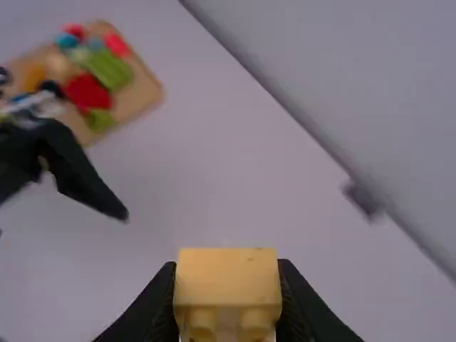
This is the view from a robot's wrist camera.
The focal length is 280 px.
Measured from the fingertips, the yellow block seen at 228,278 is 0.011 m away.
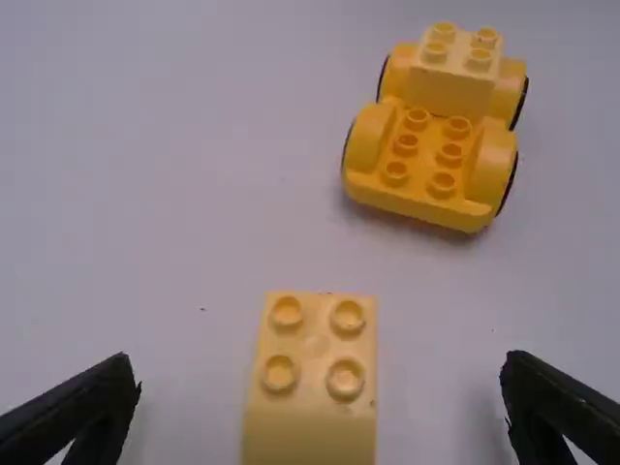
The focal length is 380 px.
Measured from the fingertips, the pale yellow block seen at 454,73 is 0.116 m away.
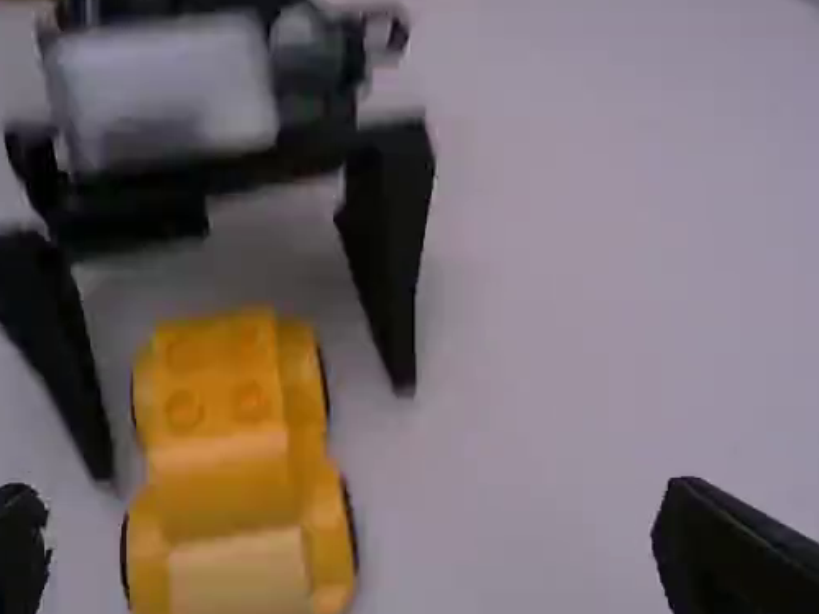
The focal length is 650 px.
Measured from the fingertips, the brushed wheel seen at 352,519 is 0.095 m away.
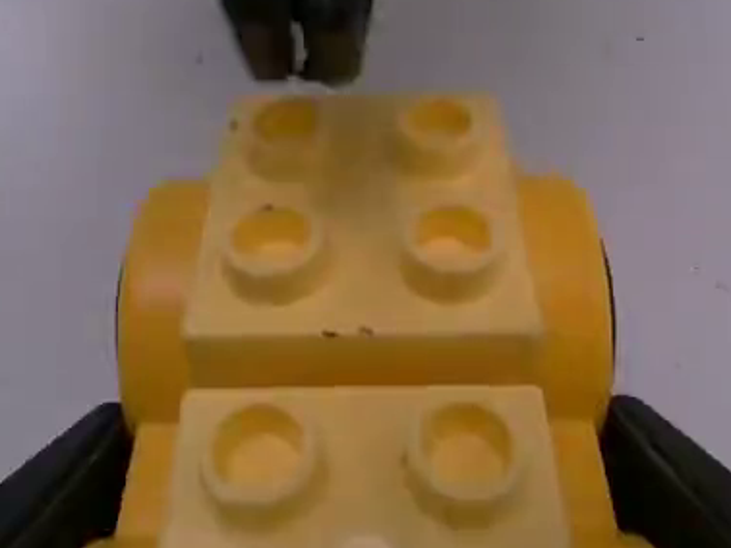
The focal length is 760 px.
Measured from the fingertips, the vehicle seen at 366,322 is 0.030 m away.
